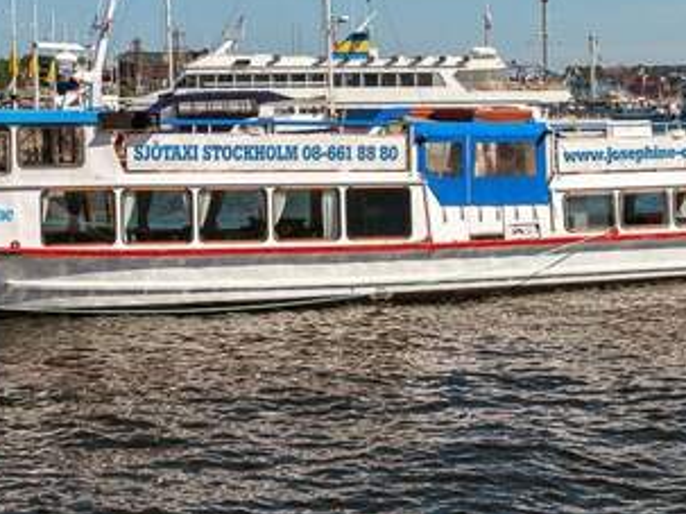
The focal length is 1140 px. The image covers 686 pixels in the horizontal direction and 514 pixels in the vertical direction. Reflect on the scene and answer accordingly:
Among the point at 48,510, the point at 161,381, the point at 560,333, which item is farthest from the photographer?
the point at 560,333

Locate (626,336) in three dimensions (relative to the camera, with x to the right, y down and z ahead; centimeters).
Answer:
(519, 144, 2130)

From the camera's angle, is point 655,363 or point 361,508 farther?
point 655,363

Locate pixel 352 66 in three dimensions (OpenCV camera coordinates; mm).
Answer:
(623, -13113, 78115)

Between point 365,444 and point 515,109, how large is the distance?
45.4 ft

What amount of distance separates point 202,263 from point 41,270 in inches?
122

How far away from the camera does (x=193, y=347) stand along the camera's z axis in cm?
2008

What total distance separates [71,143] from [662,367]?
1172 cm

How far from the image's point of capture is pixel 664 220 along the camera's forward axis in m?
26.4

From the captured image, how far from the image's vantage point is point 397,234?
2408 centimetres

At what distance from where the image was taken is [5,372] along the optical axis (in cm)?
1821

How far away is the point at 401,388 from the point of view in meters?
17.7

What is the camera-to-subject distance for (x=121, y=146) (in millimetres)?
22451

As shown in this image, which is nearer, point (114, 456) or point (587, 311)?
point (114, 456)

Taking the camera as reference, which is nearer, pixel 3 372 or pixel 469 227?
pixel 3 372

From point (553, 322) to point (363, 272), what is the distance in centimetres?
400

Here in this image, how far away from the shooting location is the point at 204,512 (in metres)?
12.7

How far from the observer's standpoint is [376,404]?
16824mm

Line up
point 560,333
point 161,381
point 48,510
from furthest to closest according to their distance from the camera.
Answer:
point 560,333, point 161,381, point 48,510

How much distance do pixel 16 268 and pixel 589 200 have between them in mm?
12574

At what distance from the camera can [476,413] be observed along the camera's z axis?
1648 centimetres

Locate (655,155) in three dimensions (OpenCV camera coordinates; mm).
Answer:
(7148, -2343, 26277)

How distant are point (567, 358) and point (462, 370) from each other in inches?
78.5
